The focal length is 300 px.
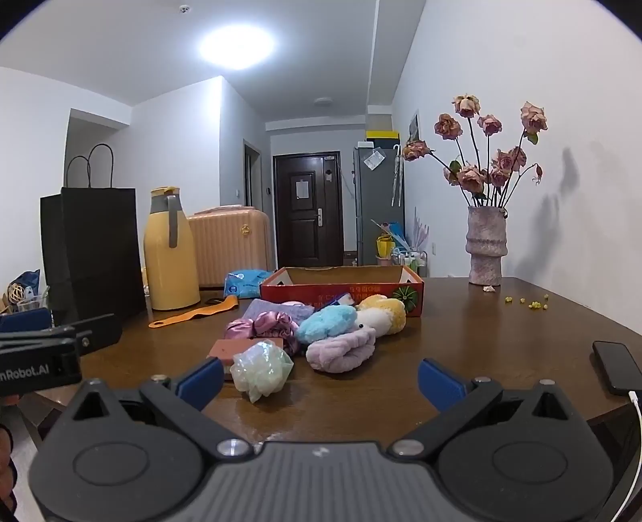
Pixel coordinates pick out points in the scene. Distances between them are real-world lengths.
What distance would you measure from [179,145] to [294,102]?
71.42 inches

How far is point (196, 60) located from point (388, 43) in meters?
1.86

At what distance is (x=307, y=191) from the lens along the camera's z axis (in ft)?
16.10

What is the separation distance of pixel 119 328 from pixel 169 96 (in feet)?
12.55

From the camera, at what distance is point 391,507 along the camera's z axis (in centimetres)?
3.9

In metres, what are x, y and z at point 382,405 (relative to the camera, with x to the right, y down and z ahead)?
(0.064, 0.124, 0.304)

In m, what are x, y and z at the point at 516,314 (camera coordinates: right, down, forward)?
(0.418, 0.052, 0.548)

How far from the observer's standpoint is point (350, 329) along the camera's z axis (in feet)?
1.39

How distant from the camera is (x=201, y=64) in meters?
2.24

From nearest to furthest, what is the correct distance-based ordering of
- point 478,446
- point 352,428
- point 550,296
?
point 478,446, point 352,428, point 550,296

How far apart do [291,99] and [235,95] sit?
0.86m

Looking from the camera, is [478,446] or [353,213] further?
[353,213]

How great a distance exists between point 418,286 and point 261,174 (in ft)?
14.28

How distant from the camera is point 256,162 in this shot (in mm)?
4145

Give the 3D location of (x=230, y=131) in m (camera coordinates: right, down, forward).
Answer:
(-1.086, -1.882, 3.062)

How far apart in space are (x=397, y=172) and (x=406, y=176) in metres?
0.15

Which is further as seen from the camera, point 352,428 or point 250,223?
point 250,223

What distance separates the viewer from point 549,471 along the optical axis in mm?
39

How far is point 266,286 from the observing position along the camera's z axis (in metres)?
0.59

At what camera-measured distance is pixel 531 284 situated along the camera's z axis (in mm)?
803

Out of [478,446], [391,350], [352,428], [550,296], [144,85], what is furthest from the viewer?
[144,85]

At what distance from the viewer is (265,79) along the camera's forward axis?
9.379ft

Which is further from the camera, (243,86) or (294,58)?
(243,86)
